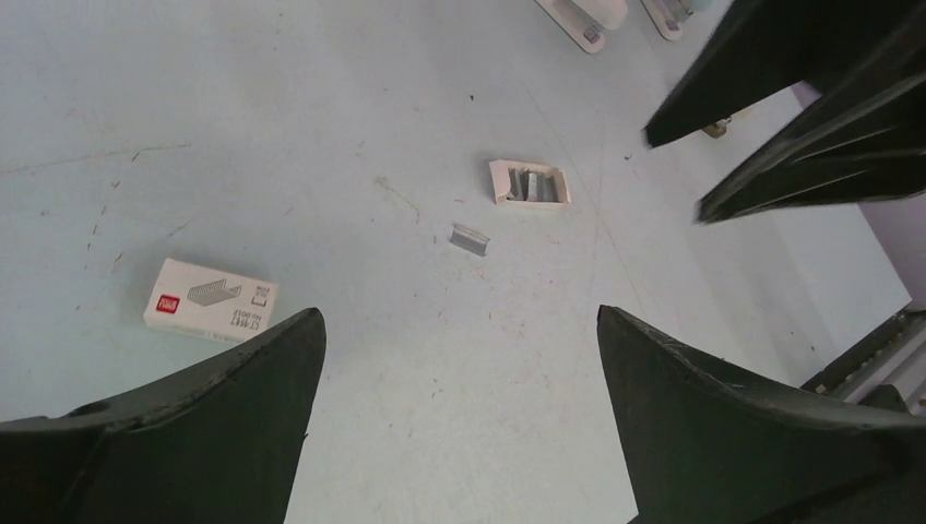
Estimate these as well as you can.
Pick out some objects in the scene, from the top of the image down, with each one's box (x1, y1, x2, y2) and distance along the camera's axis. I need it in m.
small open cardboard box: [489, 159, 571, 209]; 0.338 m
white staple box: [144, 259, 278, 344]; 0.228 m

